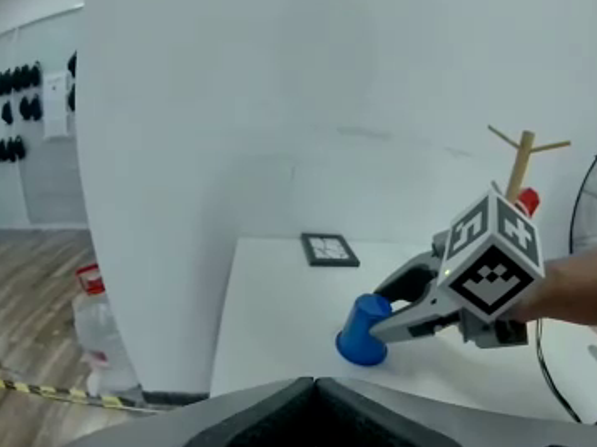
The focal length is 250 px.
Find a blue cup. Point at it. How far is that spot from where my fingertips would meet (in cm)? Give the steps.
Where the fingertips would meet: at (323, 371), depth ≈ 11.0 cm
Blue cup: at (364, 331), depth ≈ 29.7 cm
Forward = object depth - fingertip depth = 29.7 - 11.0 = 18.7 cm
Right of the fingertips ≈ 6.3 cm
Down from the fingertips ≈ 3.9 cm
Distance = sqrt(forward^2 + right^2 + down^2) = sqrt(18.7^2 + 6.3^2 + 3.9^2) = 20.1 cm
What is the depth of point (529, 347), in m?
0.352
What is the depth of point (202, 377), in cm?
84.1
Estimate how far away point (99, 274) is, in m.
0.802
